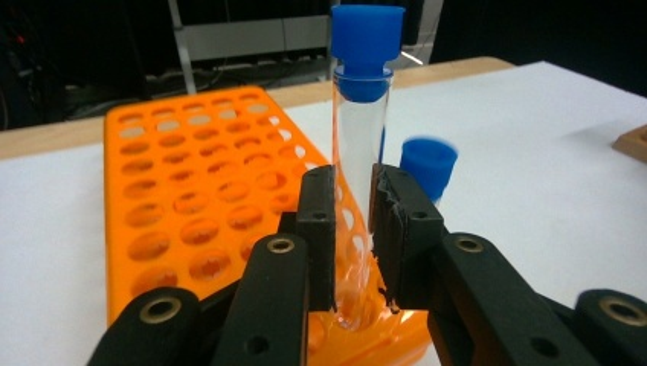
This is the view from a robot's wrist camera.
1. Please tell me the depth of the spot at pixel x=537, y=22 as seen from the camera. Use millimeters. Format: JSON
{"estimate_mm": 1066}
2. Please tell me the depth of the orange rack at x=189, y=189 as seen from the camera. Use millimeters. Format: JSON
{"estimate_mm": 183}
3. Please tell me the depth of the blue cap at x=365, y=43 as seen from the camera. Use millimeters. Format: JSON
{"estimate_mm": 63}
4. Please tell me the depth of the spot at pixel x=287, y=188 as seen from the camera. Use millimeters. Format: JSON
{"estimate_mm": 188}
5. Please tell me the depth of the spot at pixel x=534, y=28 as seen from the camera. Use millimeters. Format: JSON
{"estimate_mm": 1080}
